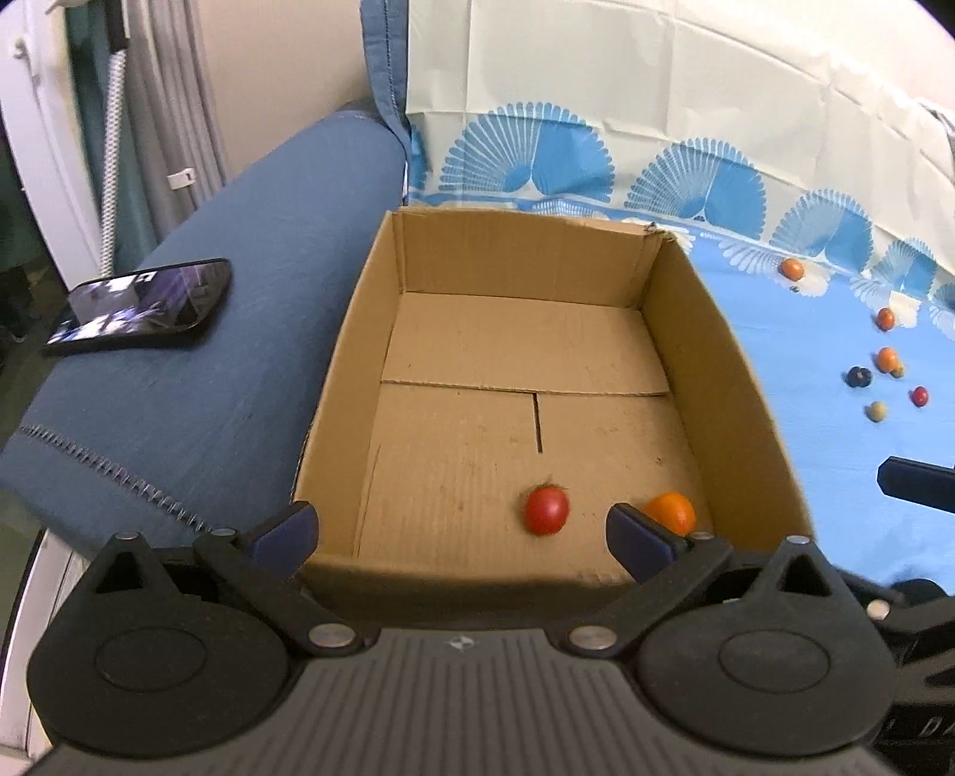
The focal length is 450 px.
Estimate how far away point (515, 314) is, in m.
0.453
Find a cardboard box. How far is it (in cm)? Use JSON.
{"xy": [508, 354], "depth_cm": 41.8}
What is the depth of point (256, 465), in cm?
25.3
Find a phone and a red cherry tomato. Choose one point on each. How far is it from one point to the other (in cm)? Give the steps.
Phone: pixel (164, 305), depth ≈ 23.4 cm
Red cherry tomato: pixel (548, 505), depth ≈ 29.1 cm
Difference across the image ≈ 28.3 cm
Depth difference = 29.1 − 23.4 = 5.7 cm
Total distance = √(difference across the image² + depth difference²) = √(28.3² + 5.7²) = 28.9 cm
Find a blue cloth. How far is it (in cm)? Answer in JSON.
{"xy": [210, 421], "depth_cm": 22.7}
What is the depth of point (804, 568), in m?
0.072
